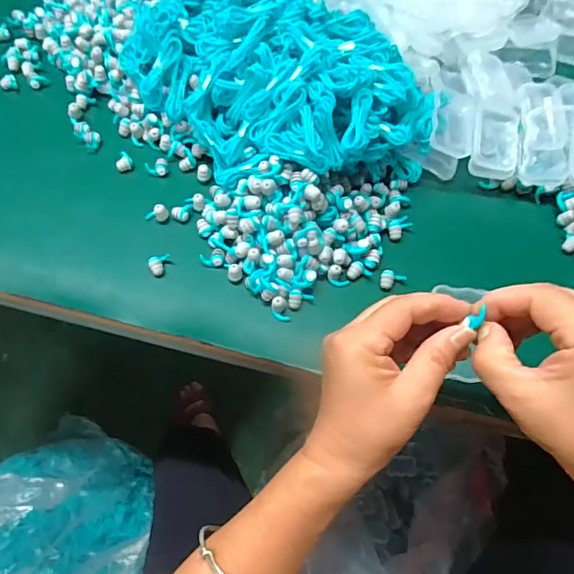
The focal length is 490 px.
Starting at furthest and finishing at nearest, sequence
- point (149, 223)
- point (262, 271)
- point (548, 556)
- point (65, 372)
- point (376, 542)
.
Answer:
point (65, 372), point (376, 542), point (548, 556), point (149, 223), point (262, 271)

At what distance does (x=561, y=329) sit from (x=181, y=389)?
92.2 centimetres

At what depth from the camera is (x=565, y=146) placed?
450 mm

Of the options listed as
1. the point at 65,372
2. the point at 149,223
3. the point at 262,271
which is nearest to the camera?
the point at 262,271

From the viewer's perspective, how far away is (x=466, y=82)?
1.557ft

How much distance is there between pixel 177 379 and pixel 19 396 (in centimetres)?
40.5

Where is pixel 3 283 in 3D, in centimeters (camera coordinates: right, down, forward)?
(-23.3, -0.1, 38.6)

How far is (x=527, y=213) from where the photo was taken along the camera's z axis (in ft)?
1.516

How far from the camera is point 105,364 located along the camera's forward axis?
42.11 inches

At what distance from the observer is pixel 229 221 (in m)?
0.396

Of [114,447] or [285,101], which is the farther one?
[114,447]

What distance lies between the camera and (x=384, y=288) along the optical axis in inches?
15.83

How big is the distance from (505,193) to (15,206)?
0.427 meters

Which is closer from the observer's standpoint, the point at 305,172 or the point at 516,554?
the point at 305,172

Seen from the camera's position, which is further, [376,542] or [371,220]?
[376,542]

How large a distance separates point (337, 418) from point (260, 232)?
0.172 metres

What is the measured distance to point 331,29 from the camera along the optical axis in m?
0.450

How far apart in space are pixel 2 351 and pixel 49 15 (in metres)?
0.856

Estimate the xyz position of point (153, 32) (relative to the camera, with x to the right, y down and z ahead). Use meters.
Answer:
(-0.112, -0.202, 0.427)

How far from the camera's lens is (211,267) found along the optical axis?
402 mm

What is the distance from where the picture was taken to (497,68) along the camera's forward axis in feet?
1.545

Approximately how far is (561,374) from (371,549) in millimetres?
644

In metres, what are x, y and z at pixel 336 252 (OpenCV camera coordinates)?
(0.037, -0.023, 0.398)
